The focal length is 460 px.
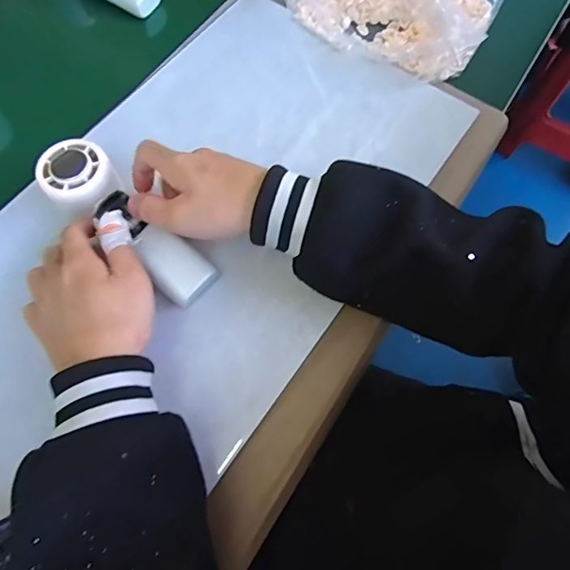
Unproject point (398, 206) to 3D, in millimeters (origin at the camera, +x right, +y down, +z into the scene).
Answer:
(79, -55, 312)

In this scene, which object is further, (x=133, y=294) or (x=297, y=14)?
(x=297, y=14)

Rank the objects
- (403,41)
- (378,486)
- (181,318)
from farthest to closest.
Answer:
1. (403,41)
2. (378,486)
3. (181,318)

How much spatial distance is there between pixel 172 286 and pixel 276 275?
8.6 centimetres

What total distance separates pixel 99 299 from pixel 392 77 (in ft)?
1.18

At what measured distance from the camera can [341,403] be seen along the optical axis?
0.38 metres

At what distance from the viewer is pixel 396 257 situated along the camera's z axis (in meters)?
0.30

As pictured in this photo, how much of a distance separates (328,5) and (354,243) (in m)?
0.34

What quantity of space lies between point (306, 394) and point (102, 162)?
0.25 metres

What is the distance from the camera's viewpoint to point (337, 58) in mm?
467

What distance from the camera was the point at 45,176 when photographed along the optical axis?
366 mm

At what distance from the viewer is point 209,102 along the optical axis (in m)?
0.46

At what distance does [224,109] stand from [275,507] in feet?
1.19

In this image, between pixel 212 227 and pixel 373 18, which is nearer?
pixel 212 227

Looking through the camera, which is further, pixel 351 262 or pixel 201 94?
pixel 201 94

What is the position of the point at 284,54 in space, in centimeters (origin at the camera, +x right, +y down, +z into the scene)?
(-0.1, -24.8, 47.6)

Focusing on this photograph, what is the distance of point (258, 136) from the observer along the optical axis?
1.445ft

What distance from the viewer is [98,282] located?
31.4 centimetres

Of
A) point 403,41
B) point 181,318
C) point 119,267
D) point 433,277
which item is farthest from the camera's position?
point 403,41

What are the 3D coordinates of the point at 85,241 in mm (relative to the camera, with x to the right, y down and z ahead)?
(-150, -33, 347)

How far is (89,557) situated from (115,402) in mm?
83

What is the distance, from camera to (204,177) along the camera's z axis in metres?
0.33

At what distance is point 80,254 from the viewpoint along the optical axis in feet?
1.10
